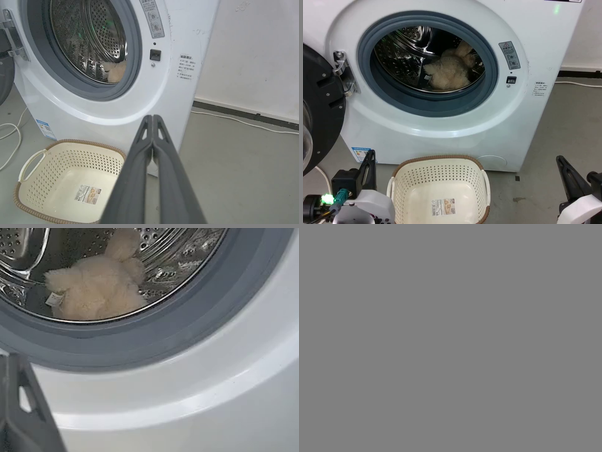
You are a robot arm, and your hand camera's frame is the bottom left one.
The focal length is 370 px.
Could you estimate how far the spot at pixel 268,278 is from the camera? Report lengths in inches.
Around 16.3 inches.
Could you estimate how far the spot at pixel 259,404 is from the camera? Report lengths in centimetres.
Around 48.3 centimetres.
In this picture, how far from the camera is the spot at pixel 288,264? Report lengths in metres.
Around 0.403 metres.
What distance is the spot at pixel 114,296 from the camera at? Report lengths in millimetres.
Around 560 millimetres.
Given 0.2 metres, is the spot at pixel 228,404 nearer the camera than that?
Nope.
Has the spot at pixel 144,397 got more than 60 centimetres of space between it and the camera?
Nope.
